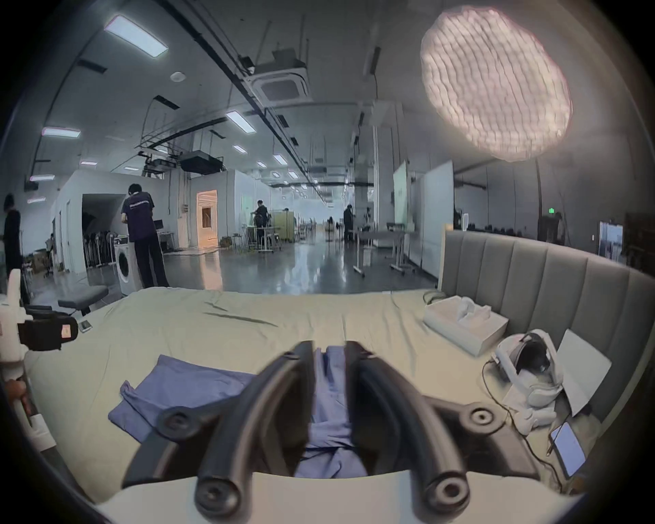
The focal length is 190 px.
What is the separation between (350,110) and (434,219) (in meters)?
4.973

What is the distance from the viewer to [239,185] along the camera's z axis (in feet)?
21.448

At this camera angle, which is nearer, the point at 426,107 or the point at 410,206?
the point at 410,206

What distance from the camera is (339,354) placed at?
0.492m

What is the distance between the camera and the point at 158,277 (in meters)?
1.964

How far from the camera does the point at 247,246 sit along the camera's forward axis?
6.161 m

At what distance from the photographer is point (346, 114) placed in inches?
210.38

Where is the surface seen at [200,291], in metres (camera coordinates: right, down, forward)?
(-0.770, 0.177, 1.017)

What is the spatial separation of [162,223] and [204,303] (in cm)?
732.0

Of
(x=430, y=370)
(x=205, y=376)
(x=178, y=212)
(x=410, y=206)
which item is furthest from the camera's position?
(x=178, y=212)

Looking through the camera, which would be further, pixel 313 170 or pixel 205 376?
pixel 313 170

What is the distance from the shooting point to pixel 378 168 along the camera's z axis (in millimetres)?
5471

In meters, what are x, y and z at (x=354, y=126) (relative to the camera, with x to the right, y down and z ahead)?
(0.980, -4.885, 5.852)

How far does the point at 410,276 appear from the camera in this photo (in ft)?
10.169

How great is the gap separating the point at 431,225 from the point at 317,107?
537.3cm

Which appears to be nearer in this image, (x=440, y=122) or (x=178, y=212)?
(x=440, y=122)

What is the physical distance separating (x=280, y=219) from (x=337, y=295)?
608.8cm

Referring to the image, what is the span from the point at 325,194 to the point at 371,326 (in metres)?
6.819

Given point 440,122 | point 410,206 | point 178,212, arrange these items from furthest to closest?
point 178,212 → point 440,122 → point 410,206

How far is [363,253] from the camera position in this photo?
3.926 m

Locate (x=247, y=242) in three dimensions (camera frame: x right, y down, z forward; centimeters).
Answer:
(-272.3, -69.5, 626.5)

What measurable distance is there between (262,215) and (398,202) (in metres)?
4.258

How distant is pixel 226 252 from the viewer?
559.8cm
